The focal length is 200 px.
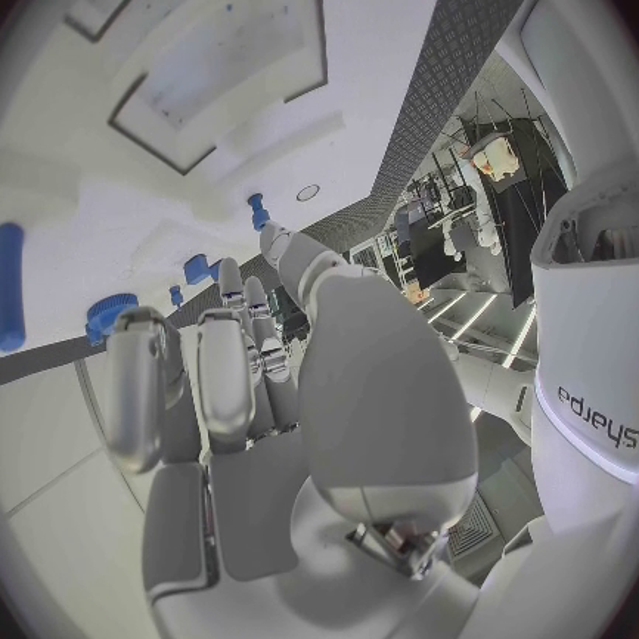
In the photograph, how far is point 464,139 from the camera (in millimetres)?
1204

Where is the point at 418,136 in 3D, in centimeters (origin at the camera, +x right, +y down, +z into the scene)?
(9.8, -14.2, 14.9)

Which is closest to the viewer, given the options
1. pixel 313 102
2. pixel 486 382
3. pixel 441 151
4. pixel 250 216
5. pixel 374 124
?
pixel 313 102

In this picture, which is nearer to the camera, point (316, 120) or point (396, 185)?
point (316, 120)

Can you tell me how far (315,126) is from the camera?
0.095 m

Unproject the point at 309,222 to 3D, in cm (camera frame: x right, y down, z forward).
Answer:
(-1.3, -9.9, 24.1)

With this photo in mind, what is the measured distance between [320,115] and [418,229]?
2571 mm

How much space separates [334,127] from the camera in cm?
10.4

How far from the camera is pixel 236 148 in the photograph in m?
0.083

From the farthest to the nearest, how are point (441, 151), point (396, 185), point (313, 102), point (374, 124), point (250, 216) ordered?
1. point (441, 151)
2. point (396, 185)
3. point (250, 216)
4. point (374, 124)
5. point (313, 102)

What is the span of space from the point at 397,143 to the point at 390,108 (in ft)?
0.206

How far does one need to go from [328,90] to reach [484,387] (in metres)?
0.496

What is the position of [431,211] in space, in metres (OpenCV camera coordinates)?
(1.301, -0.982, 1.960)

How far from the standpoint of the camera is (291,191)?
0.150 m

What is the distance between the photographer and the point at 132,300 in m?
0.151

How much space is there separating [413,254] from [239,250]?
2.601 meters

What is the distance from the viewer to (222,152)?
81mm

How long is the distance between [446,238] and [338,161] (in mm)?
2495

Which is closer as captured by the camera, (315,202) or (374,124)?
(374,124)

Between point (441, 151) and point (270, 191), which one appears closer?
point (270, 191)

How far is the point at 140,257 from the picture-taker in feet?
0.375

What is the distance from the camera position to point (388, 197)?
11.80 inches

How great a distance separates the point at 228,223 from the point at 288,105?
3.80 inches
